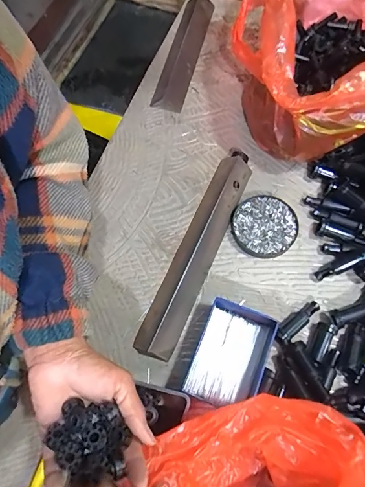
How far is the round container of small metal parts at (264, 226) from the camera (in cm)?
47.5
